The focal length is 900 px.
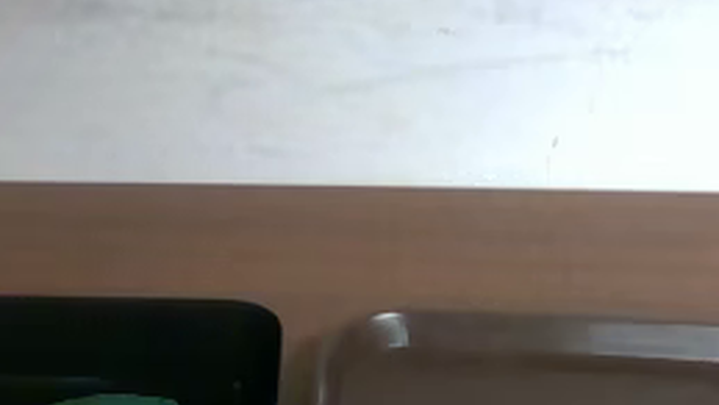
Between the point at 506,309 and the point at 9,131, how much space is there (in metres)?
0.362

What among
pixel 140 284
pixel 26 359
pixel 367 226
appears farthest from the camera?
pixel 367 226

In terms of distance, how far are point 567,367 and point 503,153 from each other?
0.225 m

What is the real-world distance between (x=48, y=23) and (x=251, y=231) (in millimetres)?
194

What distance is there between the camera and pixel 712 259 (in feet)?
1.820

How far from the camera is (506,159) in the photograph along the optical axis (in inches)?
24.94

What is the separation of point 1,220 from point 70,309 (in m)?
0.206

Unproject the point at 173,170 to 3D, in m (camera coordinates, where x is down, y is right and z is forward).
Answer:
(-0.022, -0.131, 0.630)

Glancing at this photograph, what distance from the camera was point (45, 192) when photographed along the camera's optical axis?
60.5cm

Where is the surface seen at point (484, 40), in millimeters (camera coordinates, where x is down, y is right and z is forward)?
(-101, 76, 601)

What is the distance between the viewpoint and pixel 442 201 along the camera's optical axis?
618mm

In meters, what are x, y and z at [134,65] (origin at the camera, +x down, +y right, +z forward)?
(-0.091, -0.150, 0.599)

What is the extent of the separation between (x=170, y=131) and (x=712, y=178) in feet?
1.200

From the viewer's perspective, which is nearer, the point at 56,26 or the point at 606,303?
the point at 606,303

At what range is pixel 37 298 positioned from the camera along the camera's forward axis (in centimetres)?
39.0

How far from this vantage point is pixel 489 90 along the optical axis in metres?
0.615

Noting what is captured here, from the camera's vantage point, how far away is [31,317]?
39.0cm

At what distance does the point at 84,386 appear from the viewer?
15.63 inches

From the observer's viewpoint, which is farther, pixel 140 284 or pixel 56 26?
pixel 56 26

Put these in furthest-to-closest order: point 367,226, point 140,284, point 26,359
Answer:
point 367,226 → point 140,284 → point 26,359

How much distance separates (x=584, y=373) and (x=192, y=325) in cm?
18.4

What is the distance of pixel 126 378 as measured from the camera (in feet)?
1.314

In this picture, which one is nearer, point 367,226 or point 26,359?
point 26,359
